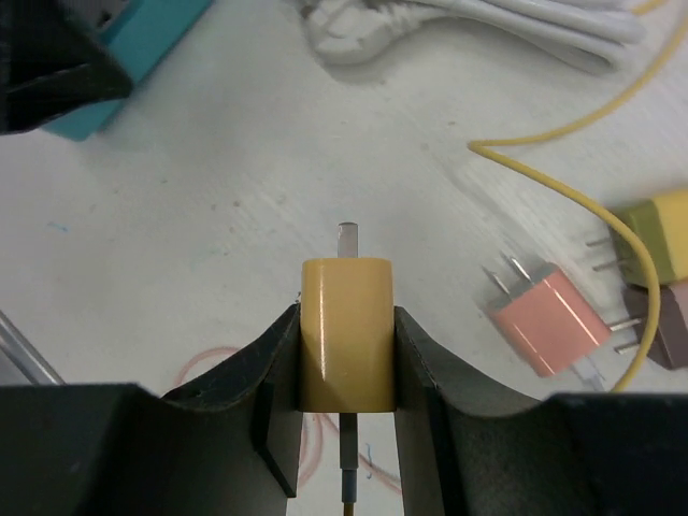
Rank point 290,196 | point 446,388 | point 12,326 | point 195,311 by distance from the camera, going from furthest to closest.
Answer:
1. point 12,326
2. point 195,311
3. point 290,196
4. point 446,388

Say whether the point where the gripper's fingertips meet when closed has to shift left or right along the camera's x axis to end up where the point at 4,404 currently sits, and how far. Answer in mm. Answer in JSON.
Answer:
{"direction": "left", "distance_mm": 26}

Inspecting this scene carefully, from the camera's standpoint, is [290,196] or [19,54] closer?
[19,54]

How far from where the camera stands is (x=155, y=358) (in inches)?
11.18

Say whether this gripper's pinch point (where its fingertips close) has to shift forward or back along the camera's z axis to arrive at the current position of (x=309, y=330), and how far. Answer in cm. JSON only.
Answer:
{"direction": "back", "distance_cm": 2.7}

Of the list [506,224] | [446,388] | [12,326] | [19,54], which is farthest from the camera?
[12,326]

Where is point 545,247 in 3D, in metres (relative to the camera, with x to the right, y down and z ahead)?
(0.104, -0.009, 0.228)

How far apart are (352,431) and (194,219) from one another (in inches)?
7.52

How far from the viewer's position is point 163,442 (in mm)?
44

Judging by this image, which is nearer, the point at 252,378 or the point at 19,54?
the point at 252,378

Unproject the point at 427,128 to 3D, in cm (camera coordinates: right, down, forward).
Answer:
(4.1, -7.5, 23.1)

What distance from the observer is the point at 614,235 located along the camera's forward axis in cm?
21.7

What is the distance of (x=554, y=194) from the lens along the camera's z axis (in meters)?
0.223

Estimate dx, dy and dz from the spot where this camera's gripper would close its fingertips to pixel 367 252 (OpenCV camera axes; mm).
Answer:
(10, -25, 97)

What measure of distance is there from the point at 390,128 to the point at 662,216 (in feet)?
0.457

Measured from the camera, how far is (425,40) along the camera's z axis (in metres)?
0.225

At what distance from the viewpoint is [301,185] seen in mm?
249

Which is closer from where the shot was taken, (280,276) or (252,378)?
(252,378)

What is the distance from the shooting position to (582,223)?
22.3 centimetres

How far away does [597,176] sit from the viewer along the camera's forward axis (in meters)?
0.218

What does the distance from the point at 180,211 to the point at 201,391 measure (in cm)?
21.7

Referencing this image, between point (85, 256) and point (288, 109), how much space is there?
172 millimetres

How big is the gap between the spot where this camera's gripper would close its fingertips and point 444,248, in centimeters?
10.7

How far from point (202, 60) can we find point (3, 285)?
0.714 feet

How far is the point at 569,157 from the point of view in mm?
220

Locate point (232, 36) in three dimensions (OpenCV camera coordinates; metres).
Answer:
(-0.070, -0.134, 0.245)

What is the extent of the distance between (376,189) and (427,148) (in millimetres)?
36
